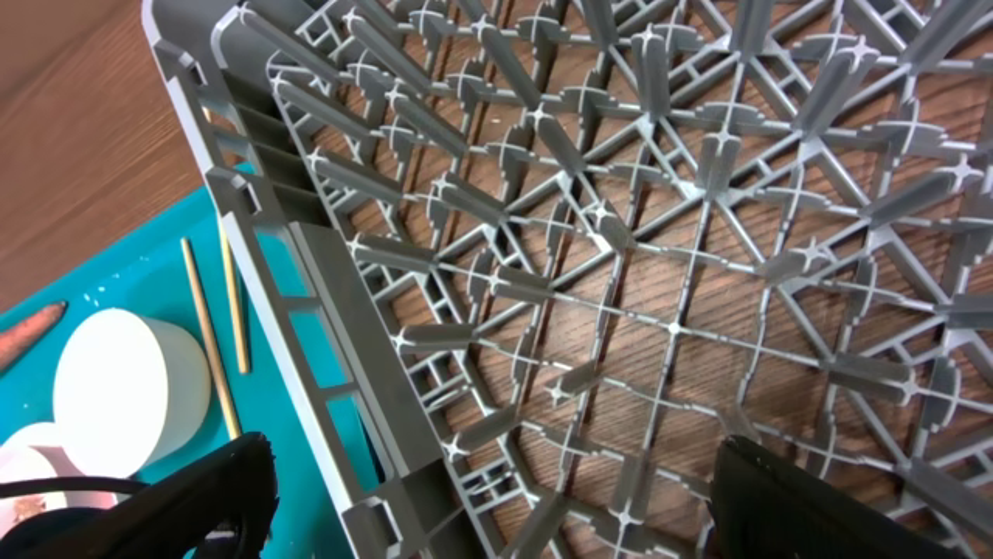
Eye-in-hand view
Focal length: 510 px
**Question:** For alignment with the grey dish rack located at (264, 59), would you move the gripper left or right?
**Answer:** Going by the photo, left.

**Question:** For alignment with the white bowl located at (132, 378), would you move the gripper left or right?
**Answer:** Going by the photo, left.

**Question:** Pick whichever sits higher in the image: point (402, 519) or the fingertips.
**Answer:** In the image, the fingertips appear higher than point (402, 519).

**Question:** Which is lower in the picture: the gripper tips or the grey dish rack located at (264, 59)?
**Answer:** In the picture, the gripper tips appear lower than the grey dish rack located at (264, 59).

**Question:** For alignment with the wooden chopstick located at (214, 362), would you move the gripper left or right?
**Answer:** Going by the photo, left.

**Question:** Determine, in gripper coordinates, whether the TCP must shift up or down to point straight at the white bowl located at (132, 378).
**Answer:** It's down.

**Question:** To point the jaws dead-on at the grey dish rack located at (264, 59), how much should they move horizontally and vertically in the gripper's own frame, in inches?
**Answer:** Move 6.5 in left and 2.5 in up.

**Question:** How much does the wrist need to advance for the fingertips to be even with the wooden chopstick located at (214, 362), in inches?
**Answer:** 9.5 in from the fingertips.

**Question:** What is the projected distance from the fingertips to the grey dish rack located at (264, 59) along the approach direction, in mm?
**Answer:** Approx. 318 mm.

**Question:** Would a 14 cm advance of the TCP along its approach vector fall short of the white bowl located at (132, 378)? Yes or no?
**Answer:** Yes.

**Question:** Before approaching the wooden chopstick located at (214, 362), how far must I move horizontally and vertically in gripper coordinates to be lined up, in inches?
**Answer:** It's 8.3 in left and 5.6 in down.

